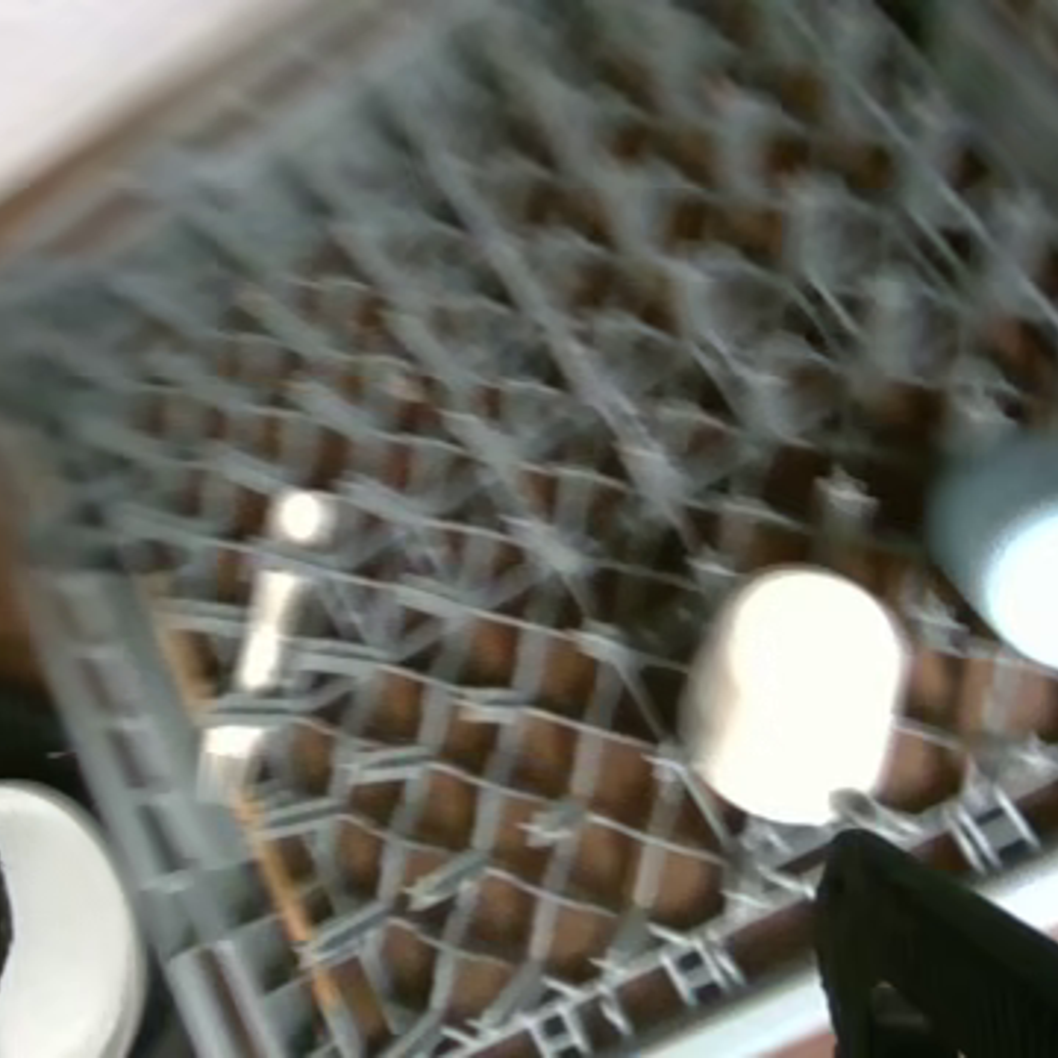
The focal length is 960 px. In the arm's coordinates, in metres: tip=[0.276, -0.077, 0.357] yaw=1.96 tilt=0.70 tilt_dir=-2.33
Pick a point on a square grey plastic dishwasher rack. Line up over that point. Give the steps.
Square grey plastic dishwasher rack: at (586, 277)
Spot straight below the gripper: (661, 760)
Offset right in the picture: about -0.026 m
Offset up in the picture: about 0.232 m
Picture right, in the arm's axes = (cos(yaw), sin(yaw)) = (cos(1.96), sin(1.96)) = (-0.379, 0.925)
Picture up, in the arm's axes = (-sin(yaw), cos(yaw)) = (-0.925, -0.379)
Move = offset right * picture right + offset up * picture up = -0.026 * (-0.379, 0.925) + 0.232 * (-0.925, -0.379) = (-0.205, -0.112) m
Goal = tip + move = (0.276, -0.077) + (-0.205, -0.112) = (0.071, -0.189) m
Distance to move = sqrt((-0.205)^2 + (-0.112)^2) = 0.234 m
Lined up before moving (within 0.02 m)? 0.234 >= 0.02, so no
